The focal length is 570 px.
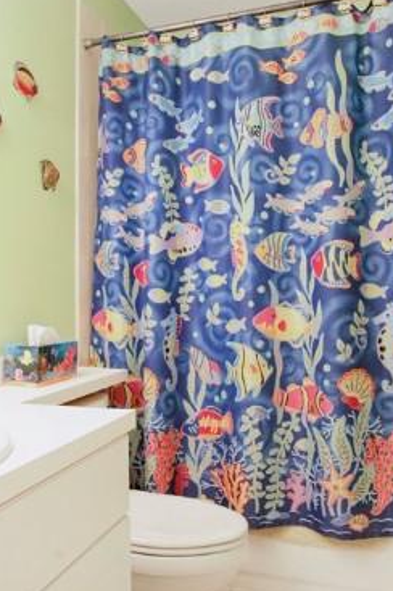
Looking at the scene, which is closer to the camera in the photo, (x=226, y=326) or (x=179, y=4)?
(x=226, y=326)

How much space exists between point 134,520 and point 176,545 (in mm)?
266

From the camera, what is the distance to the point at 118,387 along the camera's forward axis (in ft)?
7.05

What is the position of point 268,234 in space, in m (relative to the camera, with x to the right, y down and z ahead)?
(0.24, -0.21, 2.02)

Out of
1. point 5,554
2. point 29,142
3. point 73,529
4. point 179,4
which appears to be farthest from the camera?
point 179,4

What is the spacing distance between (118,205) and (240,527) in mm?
1213

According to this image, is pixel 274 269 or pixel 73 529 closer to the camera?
pixel 73 529

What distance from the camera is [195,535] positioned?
157 centimetres

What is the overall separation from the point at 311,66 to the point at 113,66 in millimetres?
756

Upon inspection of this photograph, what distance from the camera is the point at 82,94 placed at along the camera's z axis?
2184 mm

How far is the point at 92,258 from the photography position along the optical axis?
2.25 metres

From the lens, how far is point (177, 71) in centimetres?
217

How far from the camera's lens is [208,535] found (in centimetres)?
156

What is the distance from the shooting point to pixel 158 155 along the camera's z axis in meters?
2.11

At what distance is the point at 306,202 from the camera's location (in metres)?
1.99

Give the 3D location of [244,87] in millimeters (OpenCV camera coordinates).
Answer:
(161, -730, 2031)

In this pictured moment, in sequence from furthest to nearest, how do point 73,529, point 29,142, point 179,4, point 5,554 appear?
point 179,4 > point 29,142 > point 73,529 > point 5,554

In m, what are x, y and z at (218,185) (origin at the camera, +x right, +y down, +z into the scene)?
(0.07, -0.39, 2.07)

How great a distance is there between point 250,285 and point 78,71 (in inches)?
41.3

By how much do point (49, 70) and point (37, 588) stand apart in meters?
1.66

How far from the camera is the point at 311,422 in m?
1.99

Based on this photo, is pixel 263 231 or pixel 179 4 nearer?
pixel 263 231

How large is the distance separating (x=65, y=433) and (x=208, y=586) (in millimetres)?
755
